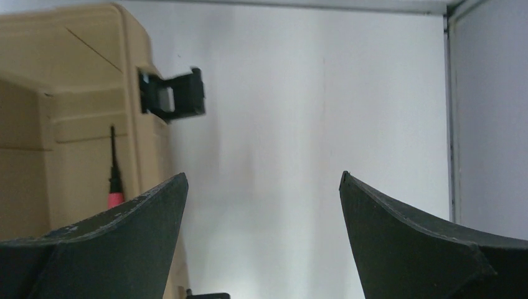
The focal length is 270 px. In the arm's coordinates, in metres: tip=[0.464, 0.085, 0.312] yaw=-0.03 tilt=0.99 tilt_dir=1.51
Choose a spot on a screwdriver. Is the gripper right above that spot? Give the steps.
Screwdriver: at (116, 193)
Spot straight below the gripper: (256, 177)
Offset right in the picture: about -0.216 m
Offset up in the picture: about -0.025 m
Picture right, in the arm's axes = (cos(yaw), sin(yaw)) = (cos(-0.03), sin(-0.03)) = (1.000, -0.030)
Picture up, in the arm's axes = (-sin(yaw), cos(yaw)) = (0.030, 1.000)
Move = offset right * picture right + offset up * picture up = -0.216 * (1.000, -0.030) + (-0.025) * (0.030, 1.000) = (-0.217, -0.019) m
Target = tip + move = (0.464, 0.085) + (-0.217, -0.019) = (0.247, 0.066) m
Distance to move = sqrt((-0.217)^2 + (-0.019)^2) = 0.218 m
Lined up (within 0.02 m)? 0.218 >= 0.02, so no
